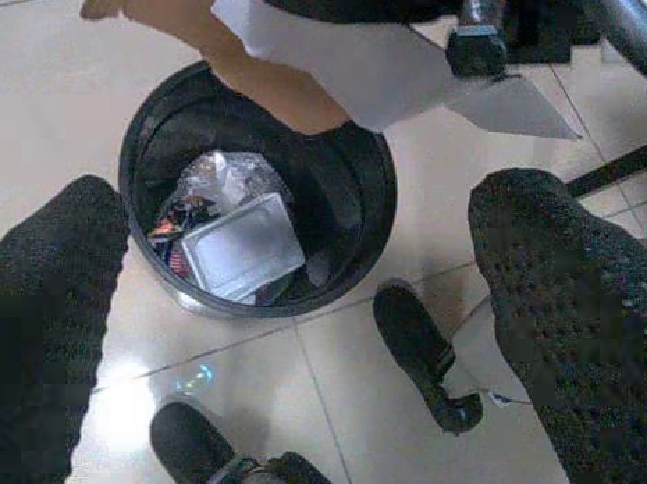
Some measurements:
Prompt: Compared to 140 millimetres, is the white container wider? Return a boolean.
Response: False

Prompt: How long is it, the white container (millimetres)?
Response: I'd say 132 millimetres.

